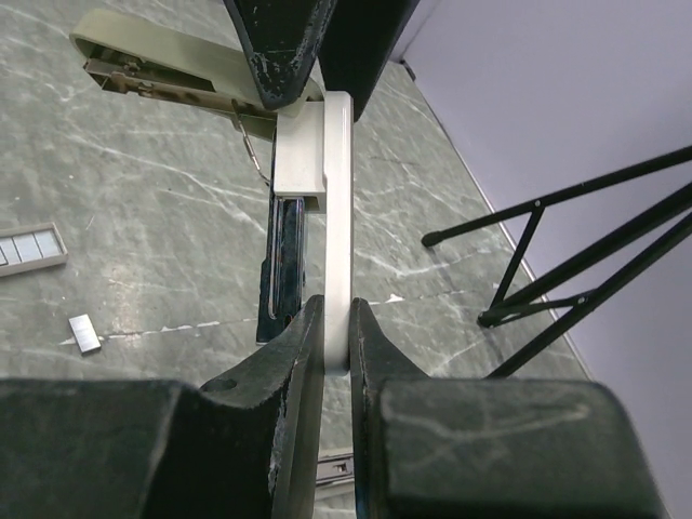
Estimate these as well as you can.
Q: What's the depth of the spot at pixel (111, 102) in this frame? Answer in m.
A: 0.423 metres
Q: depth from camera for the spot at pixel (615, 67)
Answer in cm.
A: 58.4 centimetres
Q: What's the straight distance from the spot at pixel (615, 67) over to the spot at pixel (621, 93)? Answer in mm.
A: 38 millimetres
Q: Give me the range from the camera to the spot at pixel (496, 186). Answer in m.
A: 0.743 metres
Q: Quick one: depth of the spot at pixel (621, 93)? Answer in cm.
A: 57.9 centimetres
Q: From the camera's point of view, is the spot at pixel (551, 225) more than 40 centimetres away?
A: Yes
